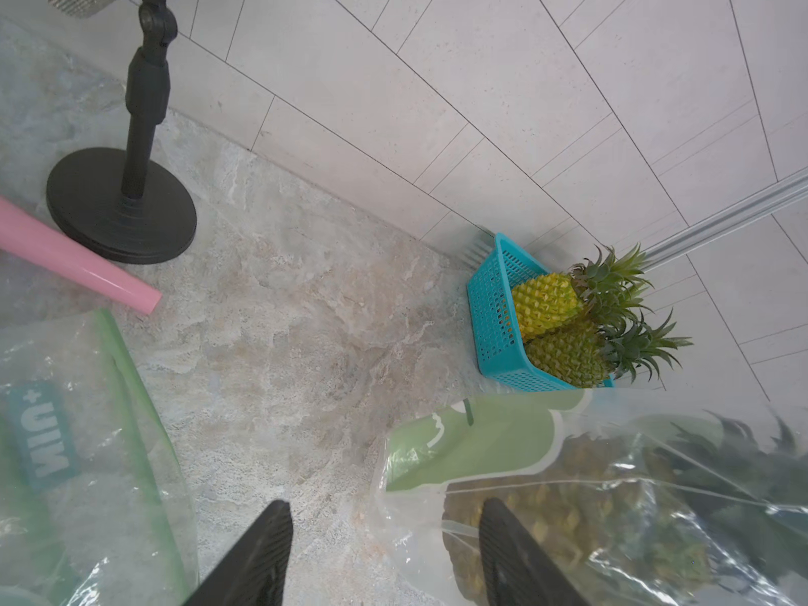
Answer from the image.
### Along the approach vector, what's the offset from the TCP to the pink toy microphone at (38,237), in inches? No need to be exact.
7

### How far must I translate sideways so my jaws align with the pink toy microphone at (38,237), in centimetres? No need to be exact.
left by 26

